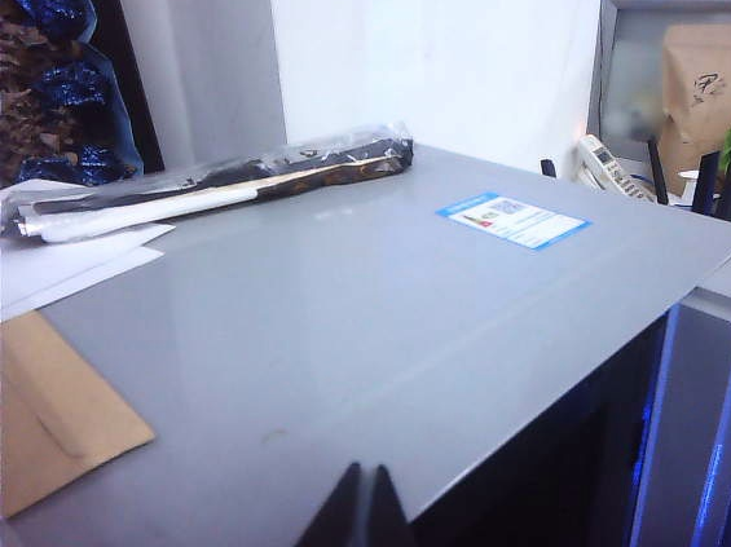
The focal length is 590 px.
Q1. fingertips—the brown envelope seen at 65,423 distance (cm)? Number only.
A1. 10.5

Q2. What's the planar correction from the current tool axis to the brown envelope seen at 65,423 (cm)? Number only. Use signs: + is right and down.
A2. (-8.6, 3.9)

